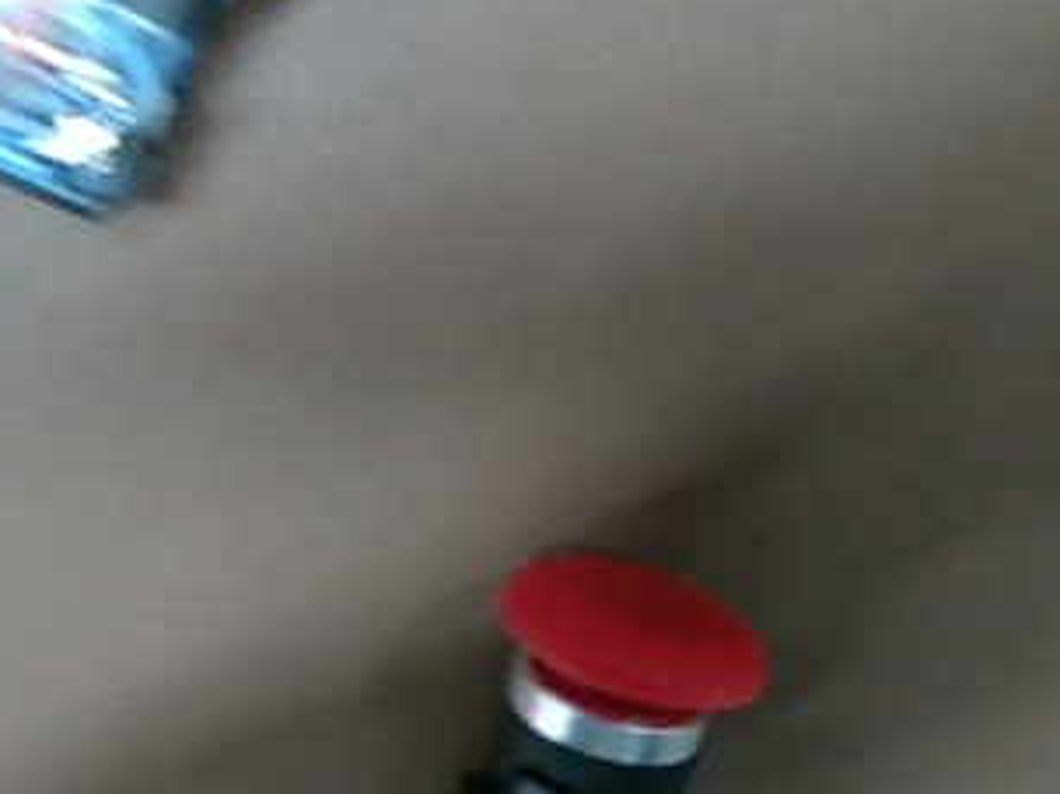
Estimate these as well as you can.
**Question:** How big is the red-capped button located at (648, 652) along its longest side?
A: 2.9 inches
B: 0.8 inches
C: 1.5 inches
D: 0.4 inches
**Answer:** C

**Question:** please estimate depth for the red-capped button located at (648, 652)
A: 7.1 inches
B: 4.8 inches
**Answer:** A

